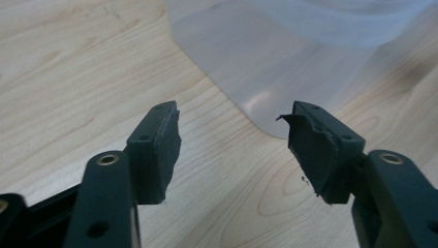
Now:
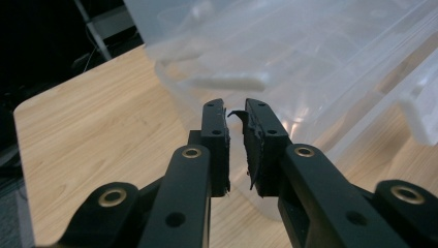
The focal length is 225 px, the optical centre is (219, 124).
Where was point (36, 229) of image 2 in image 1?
out of view
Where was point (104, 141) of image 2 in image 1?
[61, 30]
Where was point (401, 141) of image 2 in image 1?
[424, 71]
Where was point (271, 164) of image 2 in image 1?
on the gripper
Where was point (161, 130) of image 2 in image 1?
[139, 27]
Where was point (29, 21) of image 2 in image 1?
out of view
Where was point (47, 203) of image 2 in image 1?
out of view
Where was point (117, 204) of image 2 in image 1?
on the gripper
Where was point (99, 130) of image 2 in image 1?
[54, 17]
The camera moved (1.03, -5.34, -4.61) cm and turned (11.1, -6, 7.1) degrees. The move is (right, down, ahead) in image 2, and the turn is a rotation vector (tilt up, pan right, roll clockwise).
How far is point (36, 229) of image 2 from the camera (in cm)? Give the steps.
In image 1: out of view, so can't triangulate
Depth by eye ≈ 23.2 cm
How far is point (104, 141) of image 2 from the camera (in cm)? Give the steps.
In image 1: (61, 30)
Lens distortion: small
With the camera's turn undone = (61, 30) rotated by (-11.1, 6, -7.1) degrees = (94, 98)
Shift in y = 98 - 141 = -43 px
Pixels from centre = 98 - 124 = -26 px
Depth = (focal length × move down - pixels from centre × move ahead) / shift = (225 × (-5.34) - (-26) × (-4.61)) / (-43) = (-1201.5 - 119.86) / (-43) = -1321.36 / (-43) = 30.7 cm
